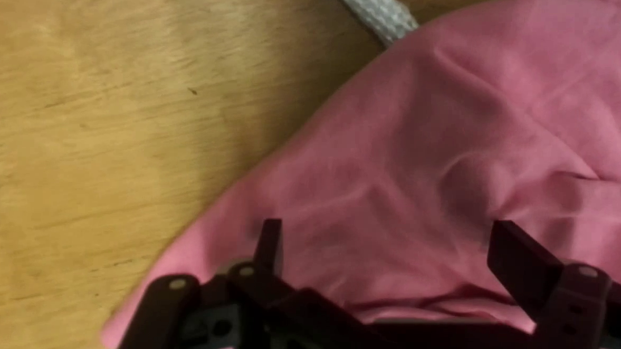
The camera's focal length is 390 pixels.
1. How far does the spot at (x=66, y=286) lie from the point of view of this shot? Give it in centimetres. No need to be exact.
About 17 centimetres
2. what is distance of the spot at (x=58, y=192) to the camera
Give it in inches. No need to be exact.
About 6 inches
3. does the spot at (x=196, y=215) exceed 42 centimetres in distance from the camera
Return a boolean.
False
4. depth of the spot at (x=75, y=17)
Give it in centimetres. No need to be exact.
About 15 centimetres
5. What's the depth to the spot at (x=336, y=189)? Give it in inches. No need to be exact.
About 6 inches
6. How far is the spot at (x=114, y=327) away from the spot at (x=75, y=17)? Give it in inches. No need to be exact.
About 5 inches
